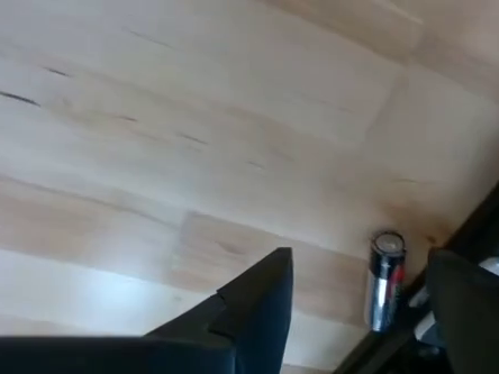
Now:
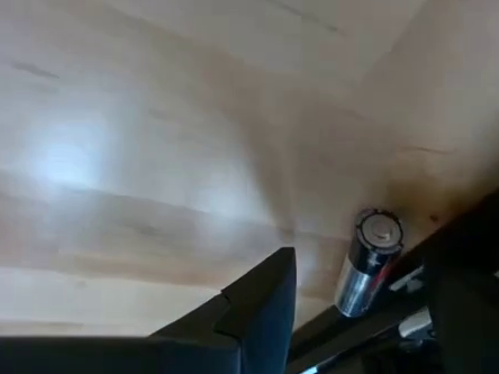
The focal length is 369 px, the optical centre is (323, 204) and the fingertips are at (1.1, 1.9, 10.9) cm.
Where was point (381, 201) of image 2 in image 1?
[387, 223]
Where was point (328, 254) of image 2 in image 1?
[357, 275]
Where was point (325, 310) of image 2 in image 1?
[364, 338]
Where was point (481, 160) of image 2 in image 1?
[452, 189]
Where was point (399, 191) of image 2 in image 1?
[398, 214]
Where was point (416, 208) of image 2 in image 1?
[414, 229]
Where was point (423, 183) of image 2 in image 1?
[414, 208]
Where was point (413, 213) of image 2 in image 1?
[412, 233]
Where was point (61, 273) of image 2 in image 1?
[166, 288]
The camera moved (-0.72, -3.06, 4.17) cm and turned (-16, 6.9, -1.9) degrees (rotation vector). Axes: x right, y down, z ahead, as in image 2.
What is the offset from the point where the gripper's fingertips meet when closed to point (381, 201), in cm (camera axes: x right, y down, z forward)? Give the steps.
Match in image 1: (387, 223)
Lens distortion: small
Without the rotation = (387, 223) rotated by (16, -6.9, 1.9) degrees = (344, 120)
Disparity in y = 120 - 201 = -81 px
Pixels from centre = 120 - 204 = -84 px
Depth = (focal length · move down - pixels from centre · move ahead) / disparity = (369 · (-3.06) - (-84) · 4.17) / (-81) = (-1129.14 - (-350.28)) / (-81) = -778.86 / (-81) = 9.6 cm
Right of the camera = (x - centre x) · depth / focal length = (381 - 323) · 9.6 / 369 = 1.5 cm
Down from the camera = (y - centre y) · depth / focal length = (201 - 204) · 9.6 / 369 = -0.1 cm
From the fingertips = (right, down, depth) - fingertips = (1.5, -0.1, 9.6) - (1.1, 1.9, 10.9) = (0.4, -2.0, -1.3) cm
If I closed now, would that point be between the fingertips? no
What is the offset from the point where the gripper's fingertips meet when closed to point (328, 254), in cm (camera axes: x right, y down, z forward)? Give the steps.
Match in image 1: (357, 275)
Lens distortion: small
Without the rotation = (357, 275) rotated by (16, -6.9, 1.9) degrees = (311, 171)
Disparity in y = 171 - 254 = -83 px
Pixels from centre = 171 - 204 = -33 px
Depth = (focal length · move down - pixels from centre · move ahead) / disparity = (369 · (-3.06) - (-33) · 4.17) / (-83) = (-1129.14 - (-137.61)) / (-83) = -991.53 / (-83) = 11.9 cm
Right of the camera = (x - centre x) · depth / focal length = (328 - 323) · 11.9 / 369 = 0.2 cm
Down from the camera = (y - centre y) · depth / focal length = (254 - 204) · 11.9 / 369 = 1.6 cm
From the fingertips = (right, down, depth) - fingertips = (0.2, 1.6, 11.9) - (1.1, 1.9, 10.9) = (-0.9, -0.3, 1.0) cm
If I closed now, would that point be between the fingertips? maybe
